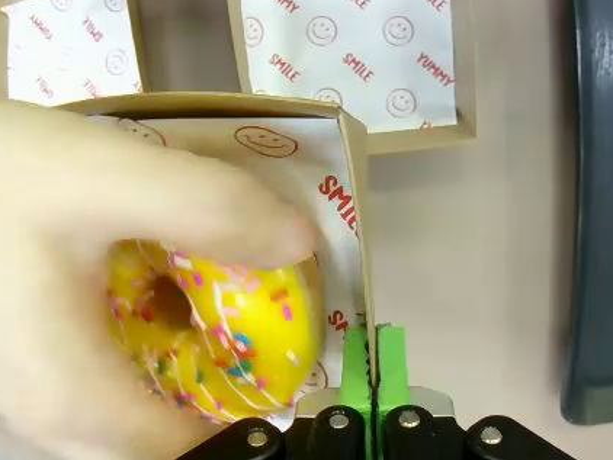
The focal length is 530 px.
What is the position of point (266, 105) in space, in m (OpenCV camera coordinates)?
(-0.011, -0.034, 0.140)

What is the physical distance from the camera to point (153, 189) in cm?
12.1

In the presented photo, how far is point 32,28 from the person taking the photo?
32.9cm

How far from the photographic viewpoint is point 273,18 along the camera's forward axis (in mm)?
298

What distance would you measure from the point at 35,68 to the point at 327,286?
30.9 cm

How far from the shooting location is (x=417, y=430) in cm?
9.7

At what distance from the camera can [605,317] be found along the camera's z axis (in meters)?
0.338

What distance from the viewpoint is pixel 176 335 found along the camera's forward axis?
0.173m

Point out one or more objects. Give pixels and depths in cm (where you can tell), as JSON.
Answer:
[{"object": "yellow sprinkle donut", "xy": [214, 328]}, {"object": "paper box", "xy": [334, 169], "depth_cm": 14.1}]

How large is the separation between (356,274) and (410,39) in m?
0.194

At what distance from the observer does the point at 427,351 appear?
0.381 metres

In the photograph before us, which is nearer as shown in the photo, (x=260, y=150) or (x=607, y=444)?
(x=260, y=150)

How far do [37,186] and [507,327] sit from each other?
0.335 meters

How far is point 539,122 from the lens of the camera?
29.9 cm

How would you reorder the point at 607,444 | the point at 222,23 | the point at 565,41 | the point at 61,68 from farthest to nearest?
the point at 607,444, the point at 61,68, the point at 222,23, the point at 565,41

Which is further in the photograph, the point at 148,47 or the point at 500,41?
the point at 148,47

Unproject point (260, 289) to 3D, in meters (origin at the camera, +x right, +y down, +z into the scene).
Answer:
(-0.013, 0.017, 0.146)

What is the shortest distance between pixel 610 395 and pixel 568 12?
294 mm
